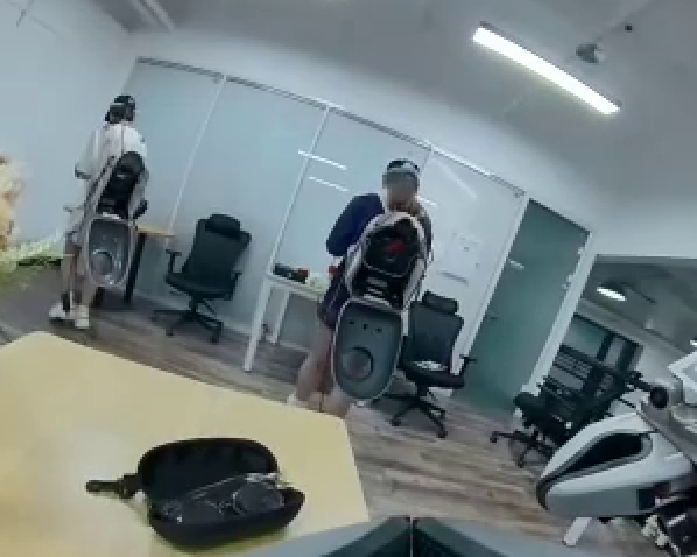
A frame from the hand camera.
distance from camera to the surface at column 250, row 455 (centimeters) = 41.8
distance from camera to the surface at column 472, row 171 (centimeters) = 355.1
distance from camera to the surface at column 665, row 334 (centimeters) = 341.9
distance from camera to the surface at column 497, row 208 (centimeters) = 355.1
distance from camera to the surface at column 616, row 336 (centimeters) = 373.1
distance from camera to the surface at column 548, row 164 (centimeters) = 350.0
